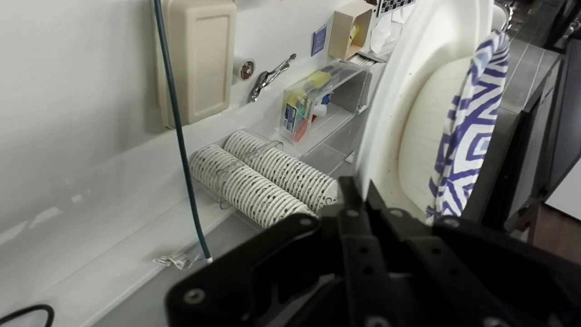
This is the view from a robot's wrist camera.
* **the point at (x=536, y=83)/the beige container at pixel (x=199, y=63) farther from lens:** the point at (x=536, y=83)
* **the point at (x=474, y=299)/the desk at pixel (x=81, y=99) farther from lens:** the desk at pixel (x=81, y=99)
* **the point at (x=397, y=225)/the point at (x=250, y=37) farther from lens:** the point at (x=250, y=37)
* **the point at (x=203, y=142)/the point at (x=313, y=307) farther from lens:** the point at (x=203, y=142)
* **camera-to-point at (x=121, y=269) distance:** 66 centimetres
